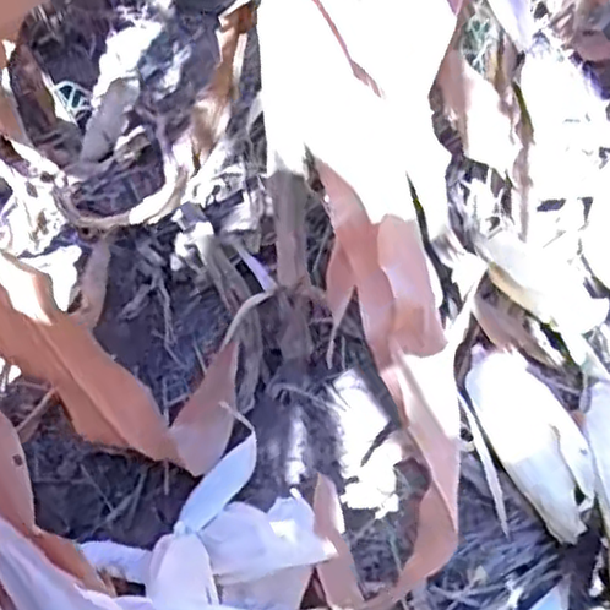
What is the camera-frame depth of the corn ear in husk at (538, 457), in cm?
79.8
